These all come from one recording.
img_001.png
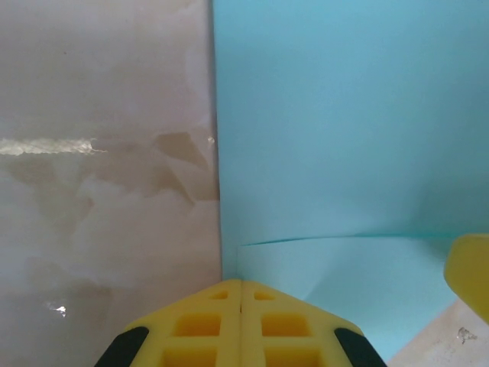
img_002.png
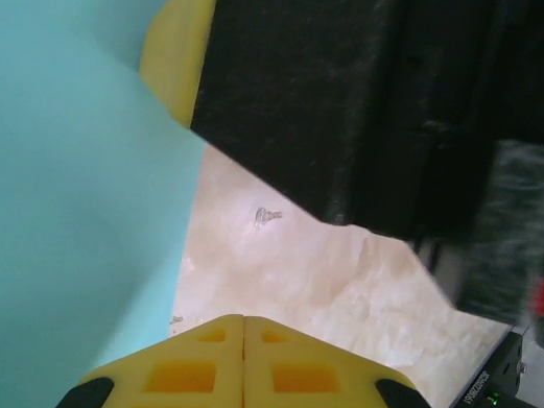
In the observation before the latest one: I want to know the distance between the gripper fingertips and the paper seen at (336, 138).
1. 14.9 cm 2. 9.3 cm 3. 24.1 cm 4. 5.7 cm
4.
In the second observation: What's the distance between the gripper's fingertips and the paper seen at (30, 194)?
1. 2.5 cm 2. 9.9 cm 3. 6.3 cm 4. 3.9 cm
3.
